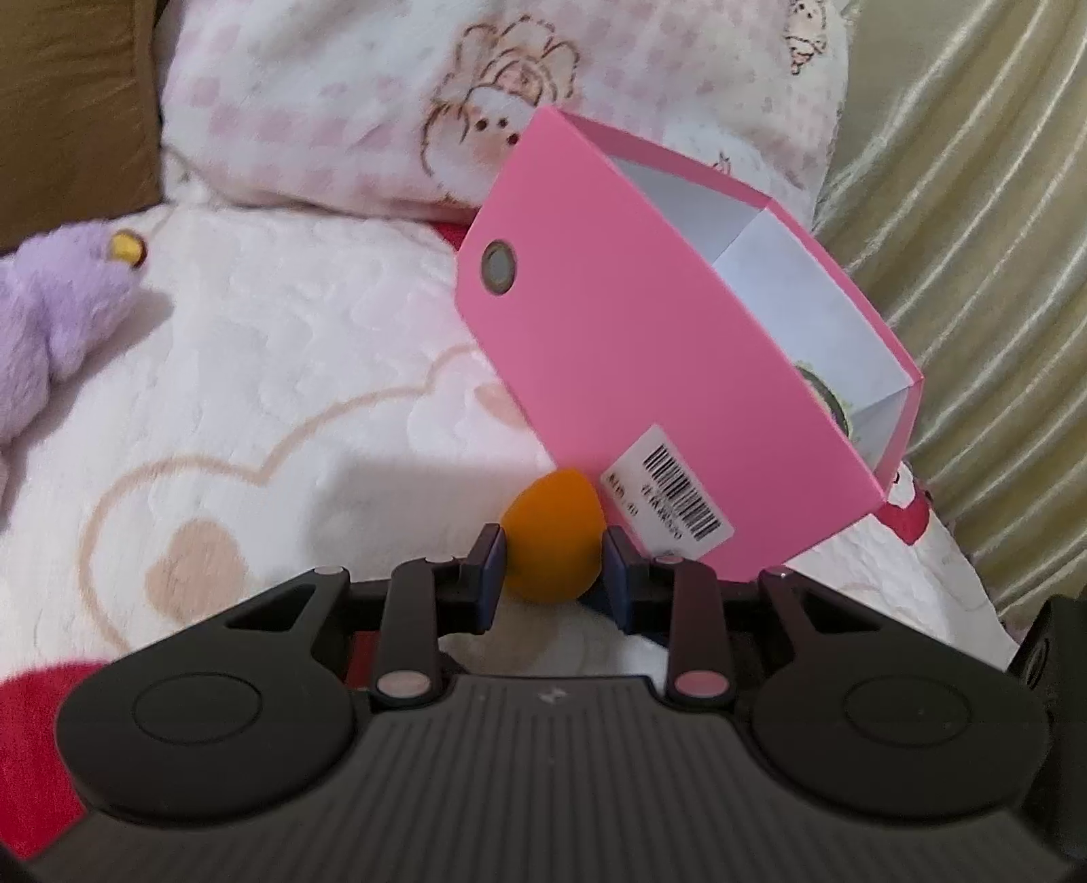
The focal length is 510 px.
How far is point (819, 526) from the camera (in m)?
0.147
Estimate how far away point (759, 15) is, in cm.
30.4
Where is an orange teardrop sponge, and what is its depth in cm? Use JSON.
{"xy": [552, 526], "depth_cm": 15.1}
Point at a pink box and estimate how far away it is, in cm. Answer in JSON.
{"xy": [685, 350], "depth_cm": 17.0}
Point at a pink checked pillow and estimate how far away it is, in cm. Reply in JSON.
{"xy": [379, 105], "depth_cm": 21.1}
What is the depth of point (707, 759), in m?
0.047
